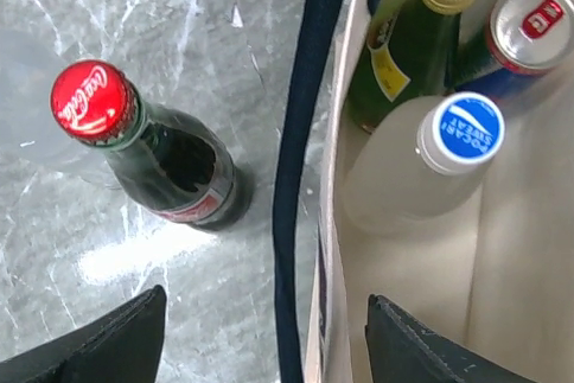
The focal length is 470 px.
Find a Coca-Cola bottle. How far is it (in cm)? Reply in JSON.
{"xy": [161, 155], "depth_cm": 20.2}
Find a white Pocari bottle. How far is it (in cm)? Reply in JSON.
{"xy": [429, 161], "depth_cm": 19.1}
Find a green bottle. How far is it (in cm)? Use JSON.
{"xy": [416, 38], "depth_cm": 25.2}
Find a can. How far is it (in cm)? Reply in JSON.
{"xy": [529, 25], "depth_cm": 26.0}
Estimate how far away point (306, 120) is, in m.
0.236
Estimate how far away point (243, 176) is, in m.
0.396
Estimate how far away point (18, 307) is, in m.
0.398
